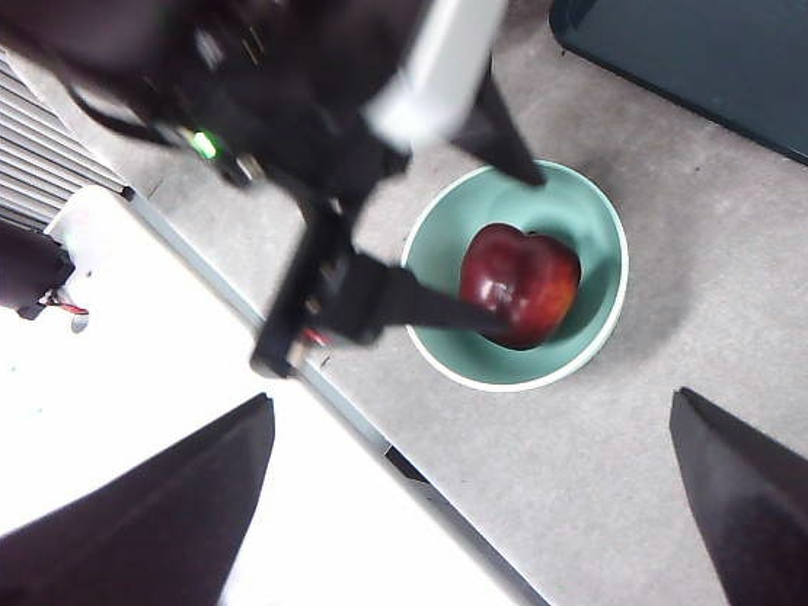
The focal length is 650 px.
Moving straight along its axis, the tool tip reaches the level of the teal bowl near [567, 209] after 23.8 cm.
In the left-right direction, the teal bowl near [567, 209] is displaced from the claw by 5.1 cm to the right.
